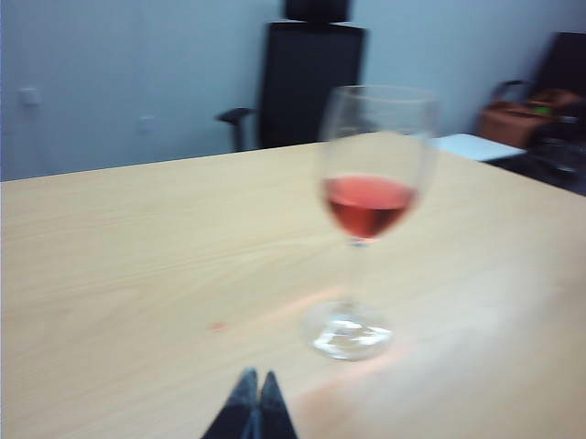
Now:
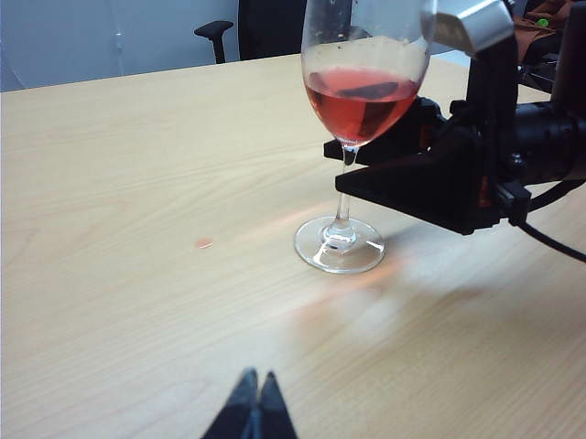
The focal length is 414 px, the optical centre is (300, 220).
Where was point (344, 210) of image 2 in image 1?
[350, 296]
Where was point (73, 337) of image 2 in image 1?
[95, 419]
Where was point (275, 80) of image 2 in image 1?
[288, 167]
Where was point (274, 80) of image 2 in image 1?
[287, 167]
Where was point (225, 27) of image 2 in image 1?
[246, 113]
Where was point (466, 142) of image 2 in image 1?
moved
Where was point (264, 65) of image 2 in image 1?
[278, 153]
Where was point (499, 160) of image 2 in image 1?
moved
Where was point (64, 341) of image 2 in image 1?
[86, 422]
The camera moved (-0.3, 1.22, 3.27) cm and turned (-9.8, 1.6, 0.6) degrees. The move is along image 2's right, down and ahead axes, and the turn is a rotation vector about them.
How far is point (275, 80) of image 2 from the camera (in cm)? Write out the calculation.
In image 1: (288, 167)
Lens distortion: small
Without the rotation = (288, 167) rotated by (9.8, -1.6, -0.6) degrees = (275, 93)
Parallax in y = 93 − 80 = 13 px
Pixels from centre = 93 − 220 = -127 px
Depth = (focal length × move down − pixels from centre × move ahead) ÷ parallax = (414 × 1.22 − (-127) × 3.27) ÷ 13 = (505.08 − (-415.29)) ÷ 13 = 920.37 ÷ 13 = 70.8 cm
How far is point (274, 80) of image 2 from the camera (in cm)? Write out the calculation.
In image 1: (287, 167)
Lens distortion: small
Without the rotation = (287, 167) rotated by (9.8, -1.6, -0.6) degrees = (274, 93)
Parallax in y = 93 − 80 = 13 px
Pixels from centre = 93 − 220 = -127 px
Depth = (focal length × move down − pixels from centre × move ahead) ÷ parallax = (414 × 1.22 − (-127) × 3.27) ÷ 13 = (505.08 − (-415.29)) ÷ 13 = 920.37 ÷ 13 = 70.8 cm
